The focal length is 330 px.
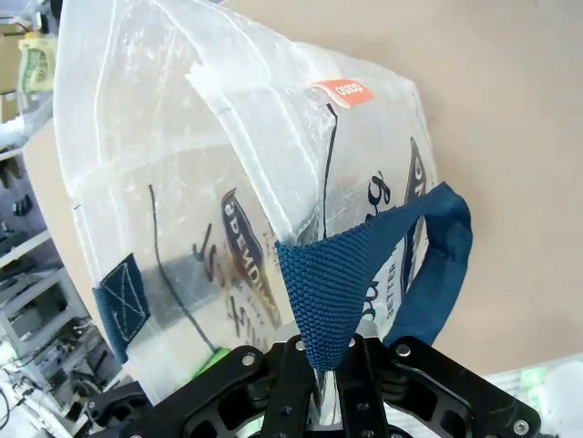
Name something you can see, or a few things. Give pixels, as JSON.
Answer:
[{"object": "small red tag", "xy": [345, 91]}, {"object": "bag", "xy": [183, 182]}]

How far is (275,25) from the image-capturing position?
13.12 inches

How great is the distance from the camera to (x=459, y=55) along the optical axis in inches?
11.58

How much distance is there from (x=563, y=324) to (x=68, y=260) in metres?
0.918

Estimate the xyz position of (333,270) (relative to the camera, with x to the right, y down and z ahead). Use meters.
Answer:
(0.012, 0.013, 0.092)

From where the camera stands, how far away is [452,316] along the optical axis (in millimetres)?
409

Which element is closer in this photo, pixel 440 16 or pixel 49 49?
pixel 440 16

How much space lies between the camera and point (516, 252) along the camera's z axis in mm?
355

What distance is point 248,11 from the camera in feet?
1.093

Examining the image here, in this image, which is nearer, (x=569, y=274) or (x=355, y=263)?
(x=355, y=263)

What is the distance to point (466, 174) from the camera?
34.1 centimetres

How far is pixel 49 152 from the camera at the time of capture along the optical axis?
0.488 meters

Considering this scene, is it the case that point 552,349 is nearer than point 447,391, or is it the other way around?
point 447,391

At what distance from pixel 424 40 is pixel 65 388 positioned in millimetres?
2049

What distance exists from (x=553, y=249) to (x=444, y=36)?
0.995ft

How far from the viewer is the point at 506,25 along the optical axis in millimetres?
262

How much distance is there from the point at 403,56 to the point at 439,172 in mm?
138

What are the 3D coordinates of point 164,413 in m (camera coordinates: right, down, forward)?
(-0.035, 0.051, 0.075)
